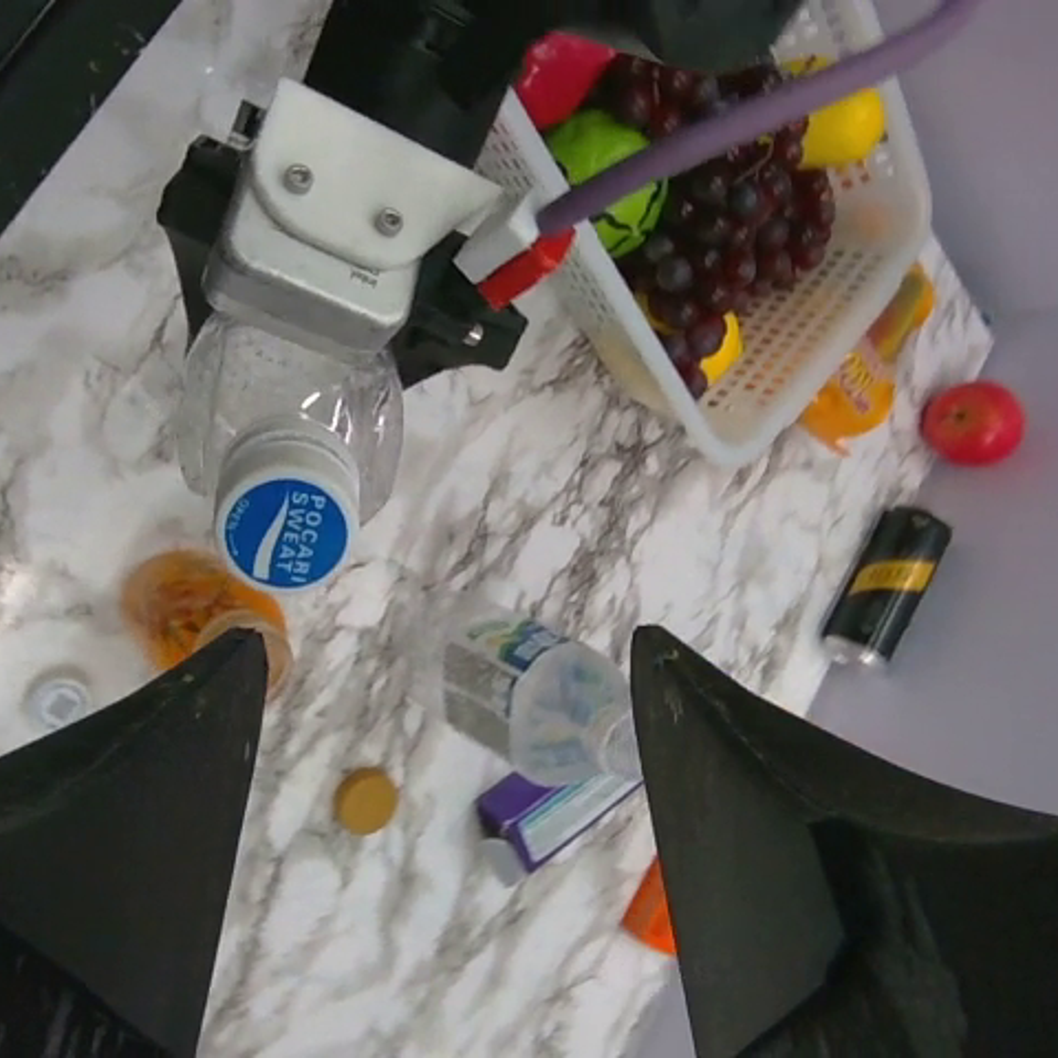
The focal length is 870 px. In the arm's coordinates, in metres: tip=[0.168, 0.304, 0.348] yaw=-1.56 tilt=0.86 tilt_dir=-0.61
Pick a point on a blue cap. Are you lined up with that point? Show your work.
Blue cap: pixel (289, 532)
Spot straight below the gripper: (332, 590)
Error right in the picture ≈ -0.010 m
Error up in the picture ≈ 0.014 m
Picture right, in the arm's axes = (cos(yaw), sin(yaw)) = (cos(-1.56), sin(-1.56)) = (0.011, -1.000)
Picture up, in the arm's axes = (-sin(yaw), cos(yaw)) = (1.000, 0.011)
Move = error right * picture right + error up * picture up = -0.010 * (0.011, -1.000) + 0.014 * (1.000, 0.011) = (0.014, 0.010) m
Target = tip + move = (0.168, 0.304) + (0.014, 0.010) = (0.182, 0.314) m
Length of the move = sqrt(0.014^2 + 0.010^2) = 0.017 m
Lined up (within 0.02 m)? 0.017 < 0.02, so yes
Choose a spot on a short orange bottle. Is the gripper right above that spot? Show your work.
Short orange bottle: pixel (199, 616)
Spot straight below the gripper: (332, 590)
Error right in the picture ≈ 0.025 m (measured parallel to the ground, though from here the point appears left of the landing spot)
Error up in the picture ≈ -0.061 m
Picture right, in the arm's axes = (cos(yaw), sin(yaw)) = (cos(-1.56), sin(-1.56)) = (0.011, -1.000)
Picture up, in the arm's axes = (-sin(yaw), cos(yaw)) = (1.000, 0.011)
Move = error right * picture right + error up * picture up = 0.025 * (0.011, -1.000) + (-0.061) * (1.000, 0.011) = (-0.061, -0.026) m
Target = tip + move = (0.168, 0.304) + (-0.061, -0.026) = (0.107, 0.278) m
Length of the move = sqrt((-0.061)^2 + (-0.026)^2) = 0.066 m
Lined up (within 0.02 m)? 0.066 >= 0.02, so no
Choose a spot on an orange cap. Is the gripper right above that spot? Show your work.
Orange cap: pixel (362, 799)
Spot straight below the gripper: (332, 590)
Error right in the picture ≈ 0.134 m
Error up in the picture ≈ -0.215 m
Picture right, in the arm's axes = (cos(yaw), sin(yaw)) = (cos(-1.56), sin(-1.56)) = (0.011, -1.000)
Picture up, in the arm's axes = (-sin(yaw), cos(yaw)) = (1.000, 0.011)
Move = error right * picture right + error up * picture up = 0.134 * (0.011, -1.000) + (-0.215) * (1.000, 0.011) = (-0.214, -0.136) m
Target = tip + move = (0.168, 0.304) + (-0.214, -0.136) = (-0.046, 0.168) m
Length of the move = sqrt((-0.214)^2 + (-0.136)^2) = 0.254 m
Lined up (within 0.02 m)? 0.254 >= 0.02, so no
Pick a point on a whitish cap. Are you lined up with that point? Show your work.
Whitish cap: pixel (56, 702)
Spot straight below the gripper: (332, 590)
Error right in the picture ≈ -0.027 m
Error up in the picture ≈ -0.116 m
Picture right, in the arm's axes = (cos(yaw), sin(yaw)) = (cos(-1.56), sin(-1.56)) = (0.011, -1.000)
Picture up, in the arm's axes = (-sin(yaw), cos(yaw)) = (1.000, 0.011)
Move = error right * picture right + error up * picture up = -0.027 * (0.011, -1.000) + (-0.116) * (1.000, 0.011) = (-0.116, 0.026) m
Target = tip + move = (0.168, 0.304) + (-0.116, 0.026) = (0.052, 0.330) m
Length of the move = sqrt((-0.116)^2 + 0.026^2) = 0.119 m
Lined up (within 0.02 m)? 0.119 >= 0.02, so no
